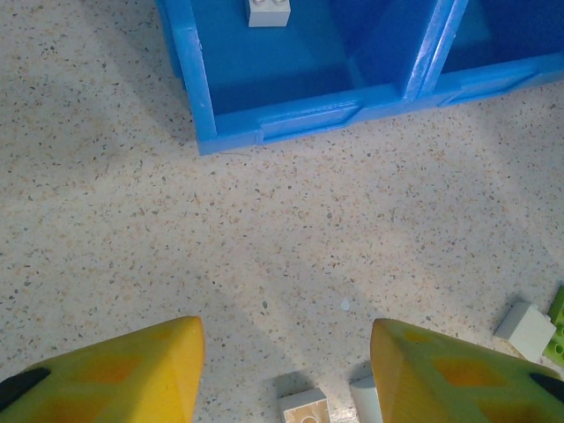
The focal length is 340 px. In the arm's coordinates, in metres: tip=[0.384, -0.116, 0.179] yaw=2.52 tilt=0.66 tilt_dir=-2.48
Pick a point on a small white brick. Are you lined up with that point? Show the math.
Small white brick: pixel (527, 330)
Where the gripper would land, going straight down: (238, 291)
Gap right in the picture ≈ 0.236 m
Gap up in the picture ≈ -0.033 m
Picture right, in the arm's axes = (cos(yaw), sin(yaw)) = (cos(2.52), sin(2.52)) = (-0.813, 0.582)
Picture up, in the arm's axes = (-sin(yaw), cos(yaw)) = (-0.582, -0.813)
Move = gap right × picture right + gap up × picture up = 0.236 × (-0.813, 0.582) + (-0.033) × (-0.582, -0.813) = (-0.173, 0.164) m
Target = tip + move = (0.384, -0.116) + (-0.173, 0.164) = (0.211, 0.048) m
Length of the move = √((-0.173)² + 0.164²) = 0.238 m
Lined up (within 0.02 m)? 0.238 ≥ 0.02, so no
